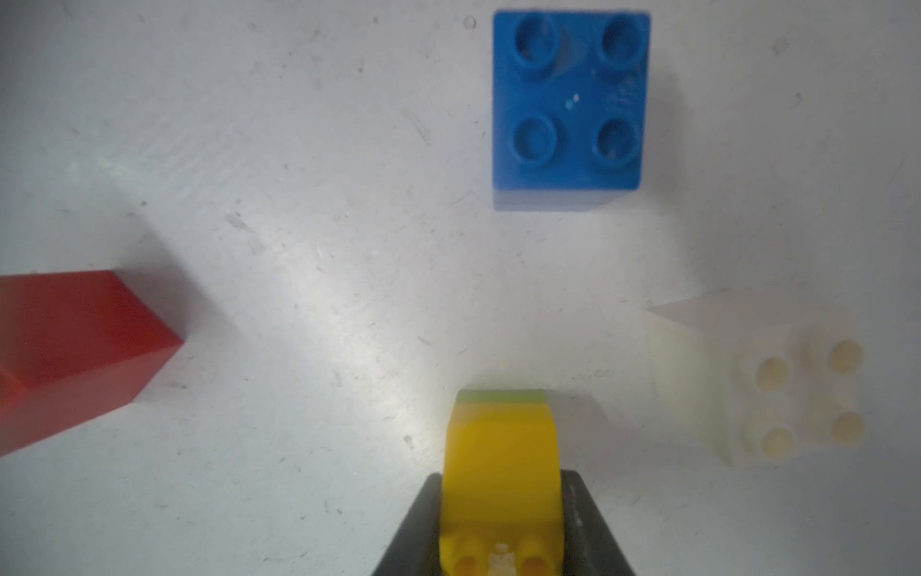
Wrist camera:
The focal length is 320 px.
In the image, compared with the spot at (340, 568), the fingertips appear higher.
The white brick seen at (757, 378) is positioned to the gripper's right.
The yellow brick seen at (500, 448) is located 16 millimeters from the end effector's fingertips.
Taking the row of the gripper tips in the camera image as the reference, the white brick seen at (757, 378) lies above it.
